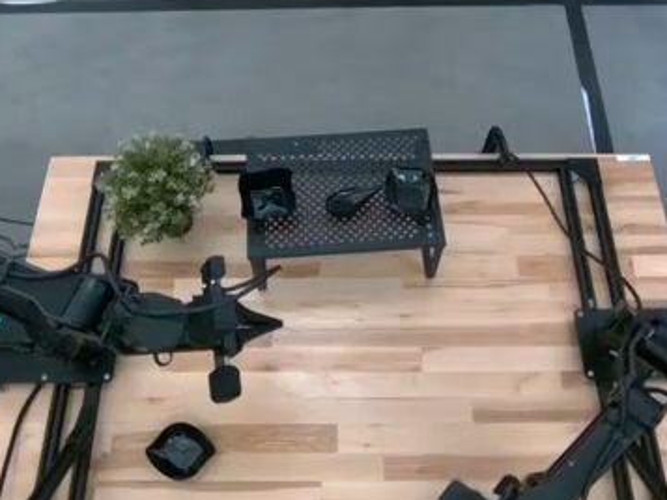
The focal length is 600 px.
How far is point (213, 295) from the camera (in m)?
0.69
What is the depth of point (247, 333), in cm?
76.4
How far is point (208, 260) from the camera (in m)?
0.77
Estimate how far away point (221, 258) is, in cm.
76.9
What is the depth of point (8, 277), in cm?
67.9
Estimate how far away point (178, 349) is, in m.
0.73
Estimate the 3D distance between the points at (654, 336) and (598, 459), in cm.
14.8
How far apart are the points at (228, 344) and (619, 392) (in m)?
0.45
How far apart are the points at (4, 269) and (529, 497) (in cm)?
65.2
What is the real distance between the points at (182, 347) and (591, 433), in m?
0.48
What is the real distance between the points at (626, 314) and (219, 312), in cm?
60.4
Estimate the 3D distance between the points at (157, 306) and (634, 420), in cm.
51.9
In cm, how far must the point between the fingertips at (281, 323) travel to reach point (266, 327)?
2.8
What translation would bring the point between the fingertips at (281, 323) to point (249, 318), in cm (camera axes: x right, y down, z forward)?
-3.8, -1.1, -3.1
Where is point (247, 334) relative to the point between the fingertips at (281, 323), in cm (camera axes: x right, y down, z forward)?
-3.9, 0.9, -4.4
